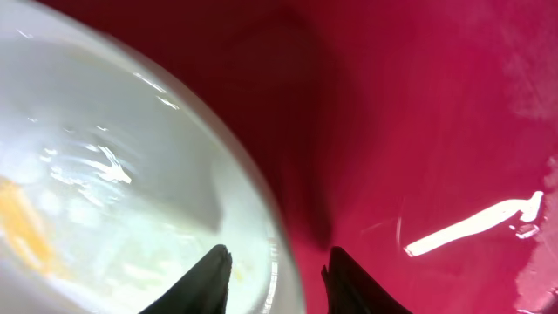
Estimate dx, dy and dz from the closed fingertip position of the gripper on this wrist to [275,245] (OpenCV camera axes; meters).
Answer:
(0.000, -0.002, 0.009)

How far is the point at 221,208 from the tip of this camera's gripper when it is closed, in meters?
0.03

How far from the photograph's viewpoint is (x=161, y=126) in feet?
0.30

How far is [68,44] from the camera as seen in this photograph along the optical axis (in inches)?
3.41

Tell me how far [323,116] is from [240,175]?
0.03m

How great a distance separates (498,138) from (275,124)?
62mm

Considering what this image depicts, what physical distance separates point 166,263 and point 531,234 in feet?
0.43

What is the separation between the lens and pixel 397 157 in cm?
8.5

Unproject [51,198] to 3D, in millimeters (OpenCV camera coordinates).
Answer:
(-95, 18, 118)

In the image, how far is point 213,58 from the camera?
0.278 feet

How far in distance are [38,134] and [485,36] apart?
0.475ft

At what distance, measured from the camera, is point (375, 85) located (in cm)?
7.8

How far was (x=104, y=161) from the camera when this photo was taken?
0.334 feet

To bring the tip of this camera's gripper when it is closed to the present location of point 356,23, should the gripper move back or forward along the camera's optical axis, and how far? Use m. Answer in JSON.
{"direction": "back", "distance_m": 0.022}

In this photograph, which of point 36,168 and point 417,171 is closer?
point 417,171

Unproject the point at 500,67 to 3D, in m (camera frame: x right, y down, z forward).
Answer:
(0.056, -0.022, 0.069)

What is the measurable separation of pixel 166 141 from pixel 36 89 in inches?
1.95

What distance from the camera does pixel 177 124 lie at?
0.09m

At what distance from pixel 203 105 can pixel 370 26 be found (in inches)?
2.06

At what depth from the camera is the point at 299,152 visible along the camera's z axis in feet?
0.30

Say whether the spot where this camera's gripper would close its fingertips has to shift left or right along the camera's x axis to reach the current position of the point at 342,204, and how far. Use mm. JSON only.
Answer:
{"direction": "right", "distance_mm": 22}

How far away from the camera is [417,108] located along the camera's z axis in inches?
3.07

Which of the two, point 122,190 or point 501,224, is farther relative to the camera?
point 122,190

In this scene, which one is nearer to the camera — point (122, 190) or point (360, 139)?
point (360, 139)

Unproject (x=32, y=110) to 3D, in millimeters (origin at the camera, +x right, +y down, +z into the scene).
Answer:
(-87, -16, 100)
